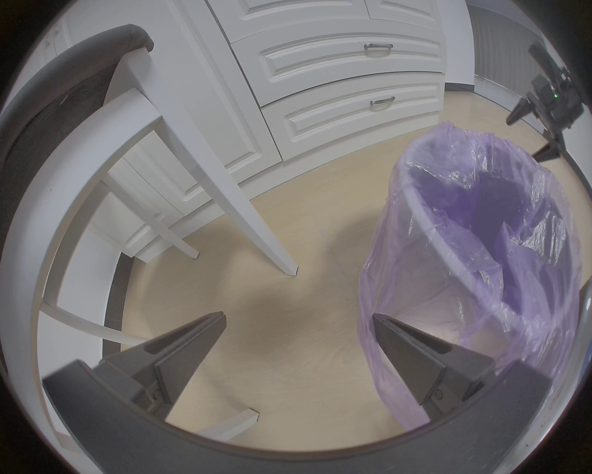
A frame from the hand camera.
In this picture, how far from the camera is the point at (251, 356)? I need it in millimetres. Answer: In camera coordinates, the point at (251, 356) has a depth of 282 millimetres.
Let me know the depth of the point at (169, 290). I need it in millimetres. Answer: The camera sees the point at (169, 290) at a depth of 458 millimetres.
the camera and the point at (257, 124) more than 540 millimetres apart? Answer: no
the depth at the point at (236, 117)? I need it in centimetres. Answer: The point at (236, 117) has a depth from the camera of 34.4 centimetres.
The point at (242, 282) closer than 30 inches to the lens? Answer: yes
